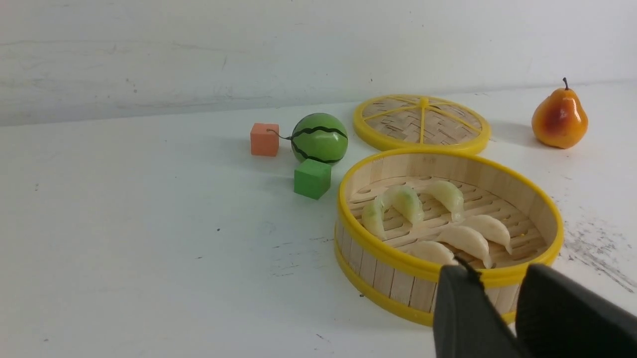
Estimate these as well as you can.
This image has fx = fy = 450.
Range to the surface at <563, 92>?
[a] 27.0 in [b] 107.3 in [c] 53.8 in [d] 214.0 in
[a] 27.0 in
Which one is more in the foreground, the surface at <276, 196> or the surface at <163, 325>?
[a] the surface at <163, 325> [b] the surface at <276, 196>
[a] the surface at <163, 325>
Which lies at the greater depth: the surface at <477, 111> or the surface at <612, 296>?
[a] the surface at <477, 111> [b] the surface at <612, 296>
[a] the surface at <477, 111>
